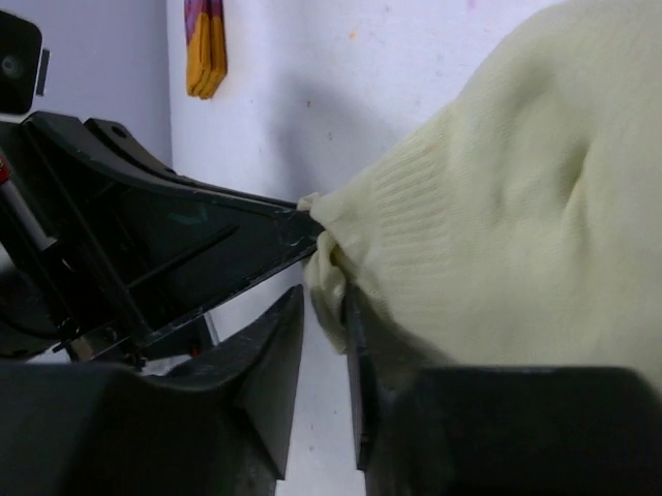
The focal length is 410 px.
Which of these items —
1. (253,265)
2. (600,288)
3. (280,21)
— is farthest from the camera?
(280,21)

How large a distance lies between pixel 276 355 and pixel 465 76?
0.085 m

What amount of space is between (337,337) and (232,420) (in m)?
0.085

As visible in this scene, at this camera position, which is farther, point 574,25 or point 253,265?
point 253,265

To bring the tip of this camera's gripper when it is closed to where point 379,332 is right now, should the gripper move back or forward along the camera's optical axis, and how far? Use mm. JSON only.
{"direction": "back", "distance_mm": 50}

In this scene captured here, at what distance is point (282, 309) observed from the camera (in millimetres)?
120

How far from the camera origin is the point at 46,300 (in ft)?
0.500

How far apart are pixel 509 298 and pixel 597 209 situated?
2.5 cm

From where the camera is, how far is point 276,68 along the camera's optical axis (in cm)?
21.3

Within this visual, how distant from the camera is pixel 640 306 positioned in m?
0.066

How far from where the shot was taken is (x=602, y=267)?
72 millimetres

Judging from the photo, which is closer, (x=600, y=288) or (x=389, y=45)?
(x=600, y=288)

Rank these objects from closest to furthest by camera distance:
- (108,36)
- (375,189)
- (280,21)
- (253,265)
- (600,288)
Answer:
1. (600,288)
2. (375,189)
3. (253,265)
4. (280,21)
5. (108,36)

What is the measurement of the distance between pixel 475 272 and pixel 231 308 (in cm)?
31.4

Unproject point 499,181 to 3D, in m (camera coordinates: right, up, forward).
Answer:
(0.035, 0.014, 0.089)

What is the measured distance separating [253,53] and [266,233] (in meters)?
0.139

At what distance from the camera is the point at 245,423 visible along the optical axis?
0.254 ft

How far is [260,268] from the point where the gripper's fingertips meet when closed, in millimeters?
33

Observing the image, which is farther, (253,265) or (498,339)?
(253,265)

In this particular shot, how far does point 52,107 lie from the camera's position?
0.582m

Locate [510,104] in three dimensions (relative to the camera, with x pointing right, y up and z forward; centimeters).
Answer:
(3.6, 3.0, 8.6)

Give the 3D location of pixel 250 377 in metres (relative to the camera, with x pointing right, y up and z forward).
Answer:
(-0.018, -0.026, 0.080)

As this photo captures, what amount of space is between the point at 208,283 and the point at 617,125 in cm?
14.7

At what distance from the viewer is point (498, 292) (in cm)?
9.0

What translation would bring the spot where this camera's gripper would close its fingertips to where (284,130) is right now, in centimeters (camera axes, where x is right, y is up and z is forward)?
(-2.3, 7.8, 6.1)

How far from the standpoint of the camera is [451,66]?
0.342 feet

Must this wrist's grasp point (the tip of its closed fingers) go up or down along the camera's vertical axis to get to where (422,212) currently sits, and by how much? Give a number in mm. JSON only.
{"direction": "up", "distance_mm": 27}
